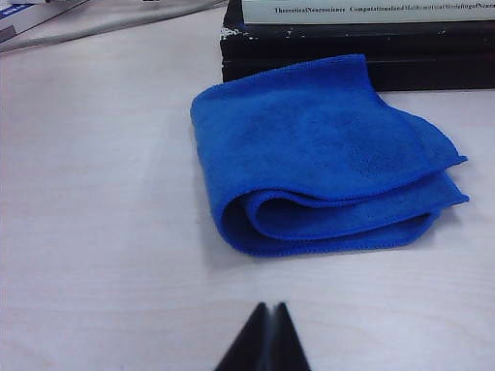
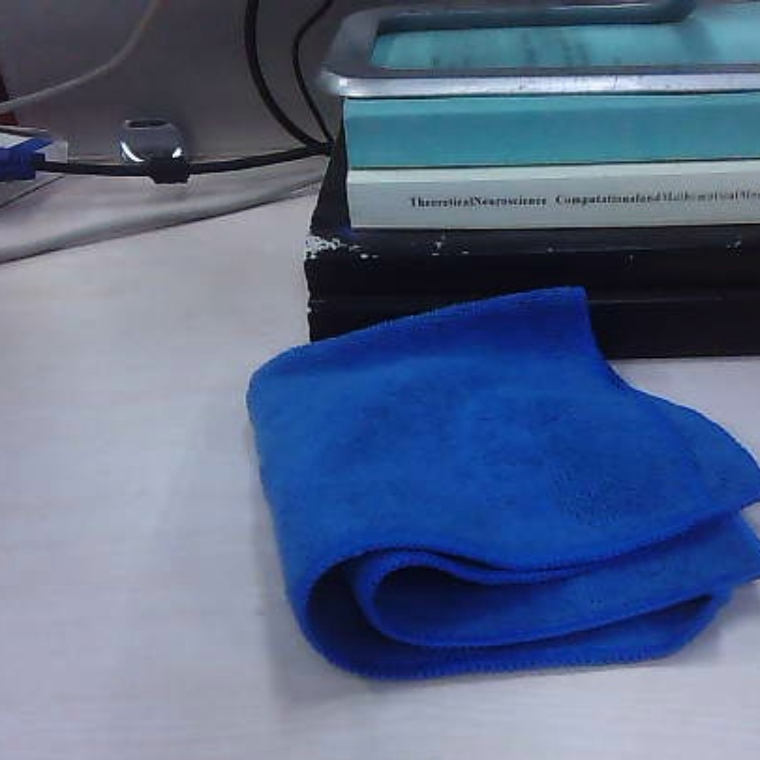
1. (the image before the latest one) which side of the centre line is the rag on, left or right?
right
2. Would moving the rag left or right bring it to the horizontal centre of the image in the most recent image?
left
